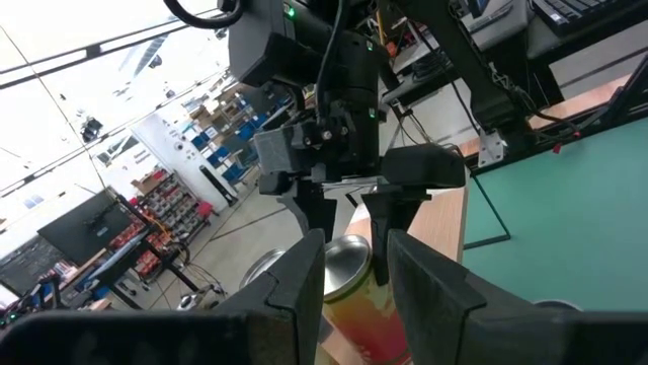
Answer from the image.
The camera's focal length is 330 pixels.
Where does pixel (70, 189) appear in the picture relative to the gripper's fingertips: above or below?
Above
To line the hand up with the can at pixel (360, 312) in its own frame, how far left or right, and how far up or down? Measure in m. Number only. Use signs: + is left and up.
[-0.017, -0.129]
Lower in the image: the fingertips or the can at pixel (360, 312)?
The can at pixel (360, 312)
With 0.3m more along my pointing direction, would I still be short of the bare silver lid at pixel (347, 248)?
No
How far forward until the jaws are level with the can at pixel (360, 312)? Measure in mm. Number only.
115
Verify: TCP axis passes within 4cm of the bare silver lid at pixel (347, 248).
No
